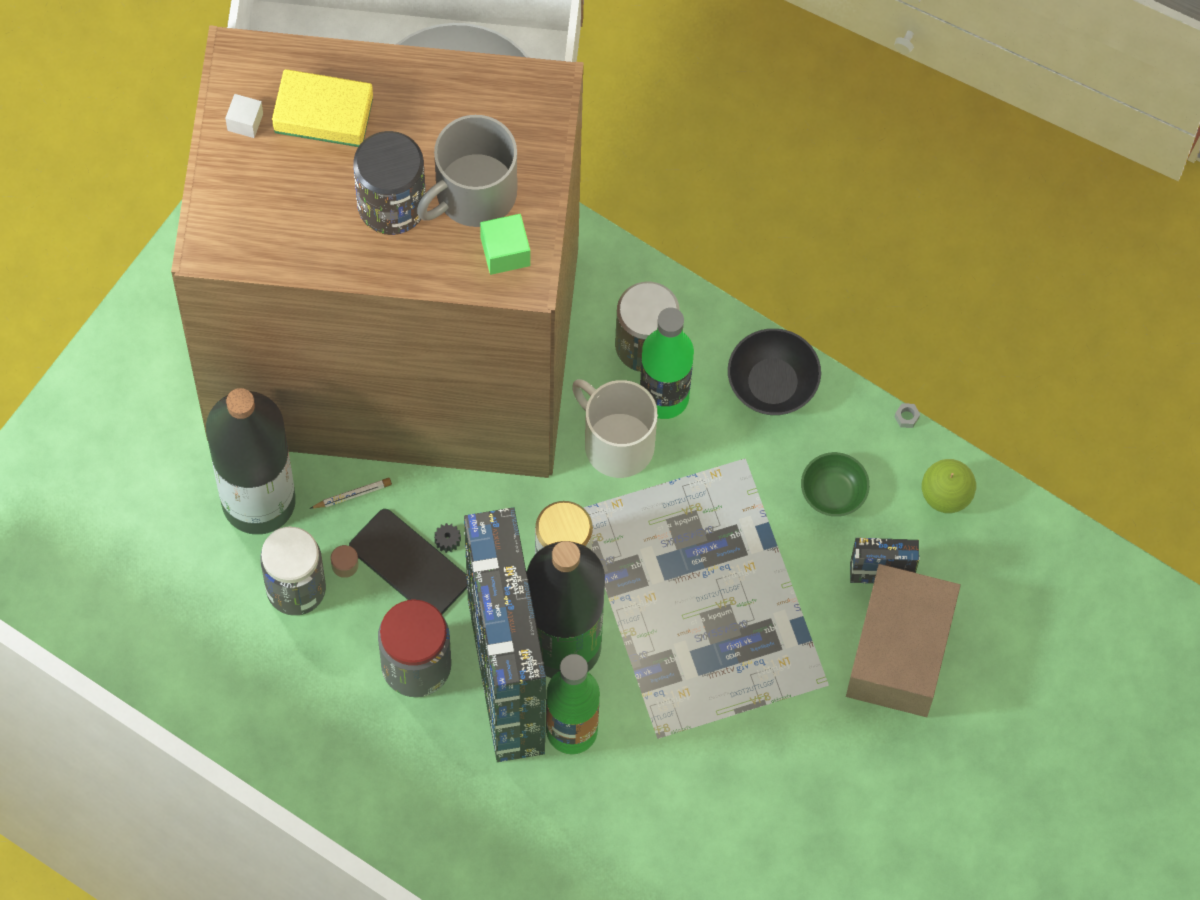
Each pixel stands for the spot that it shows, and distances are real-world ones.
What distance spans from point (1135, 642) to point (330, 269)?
1.075m

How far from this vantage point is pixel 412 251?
13.650 ft

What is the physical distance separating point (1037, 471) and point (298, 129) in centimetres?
162.8

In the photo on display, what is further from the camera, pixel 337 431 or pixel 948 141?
pixel 948 141

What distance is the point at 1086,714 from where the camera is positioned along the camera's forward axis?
450.2 cm

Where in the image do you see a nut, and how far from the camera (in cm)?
[909,409], 462.8 cm

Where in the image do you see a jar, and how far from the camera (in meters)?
[414, 648], 4.384 meters

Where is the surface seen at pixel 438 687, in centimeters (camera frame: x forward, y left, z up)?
(448.6, 18.6, -27.4)

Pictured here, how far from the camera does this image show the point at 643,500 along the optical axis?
458.8cm

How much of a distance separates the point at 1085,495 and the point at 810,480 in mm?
964

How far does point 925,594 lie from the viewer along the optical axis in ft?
14.670

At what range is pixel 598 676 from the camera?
4.509 meters

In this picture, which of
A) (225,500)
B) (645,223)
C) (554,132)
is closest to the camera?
(554,132)

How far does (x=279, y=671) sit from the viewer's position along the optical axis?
4.504 metres

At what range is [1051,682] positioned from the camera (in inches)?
177.76

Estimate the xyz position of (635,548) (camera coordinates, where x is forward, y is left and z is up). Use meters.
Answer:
(4.566, -0.042, -0.116)

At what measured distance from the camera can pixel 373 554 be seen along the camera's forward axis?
14.927 ft

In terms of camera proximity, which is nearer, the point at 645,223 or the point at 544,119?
the point at 544,119

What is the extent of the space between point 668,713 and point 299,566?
46.1 centimetres
